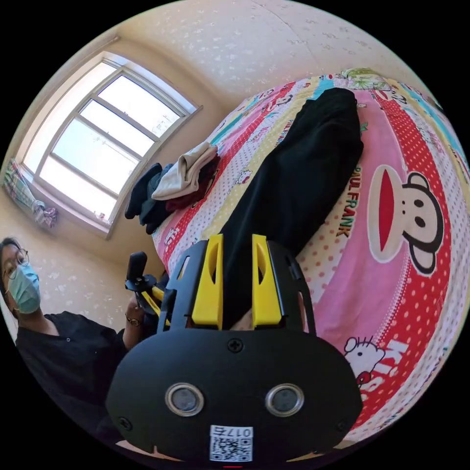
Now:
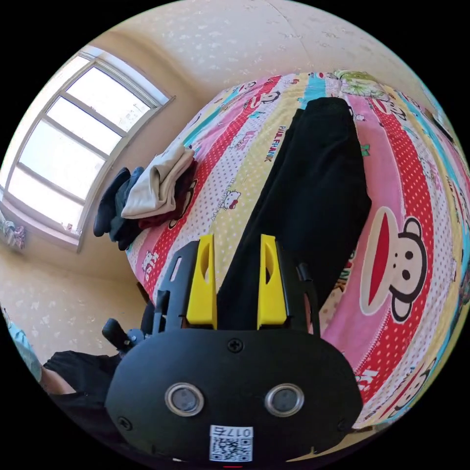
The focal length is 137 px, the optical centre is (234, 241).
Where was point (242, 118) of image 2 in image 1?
[259, 119]
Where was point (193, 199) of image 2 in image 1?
[214, 182]
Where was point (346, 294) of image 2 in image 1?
[353, 240]
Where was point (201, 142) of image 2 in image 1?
[224, 142]
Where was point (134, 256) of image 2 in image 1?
[158, 236]
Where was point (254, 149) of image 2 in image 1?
[266, 140]
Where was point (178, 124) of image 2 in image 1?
[206, 131]
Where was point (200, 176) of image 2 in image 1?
[221, 166]
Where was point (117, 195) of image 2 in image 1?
[150, 183]
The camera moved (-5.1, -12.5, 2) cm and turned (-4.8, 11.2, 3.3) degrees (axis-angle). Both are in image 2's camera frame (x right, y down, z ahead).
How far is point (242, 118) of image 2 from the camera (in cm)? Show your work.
Same point in image 1: (259, 119)
Lens distortion: too large to triangulate
Depth by eye ≈ 51.6 cm
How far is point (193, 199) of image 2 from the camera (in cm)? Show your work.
Same point in image 1: (214, 182)
Lens distortion: small
Corrected for the turn = (214, 182) rotated by (4.8, -11.2, -3.3) degrees = (180, 166)
Shift in y = 166 − 199 = -33 px
Pixels from centre = 166 − 241 = -75 px
Depth = (focal length × move down − pixels from centre × move ahead) / shift = (137 × (-12.5) − (-75) × 2) / (-33) = (-1712.5 − (-150)) / (-33) = -1562.5 / (-33) = 47.3 cm
